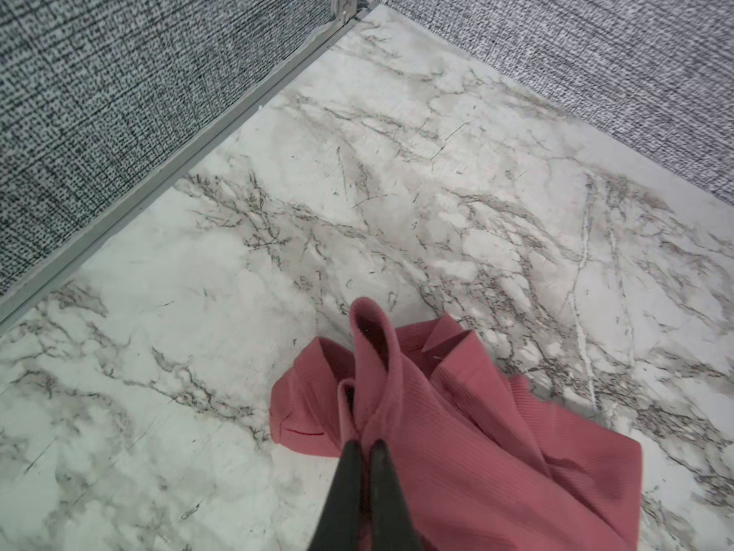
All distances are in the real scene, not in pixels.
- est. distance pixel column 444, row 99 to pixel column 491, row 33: 13.8 centimeters.
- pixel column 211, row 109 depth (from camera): 35.0 centimeters.
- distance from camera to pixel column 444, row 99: 36.8 centimeters.
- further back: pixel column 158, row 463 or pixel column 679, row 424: Pixel column 679, row 424.
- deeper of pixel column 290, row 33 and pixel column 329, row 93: Pixel column 290, row 33.
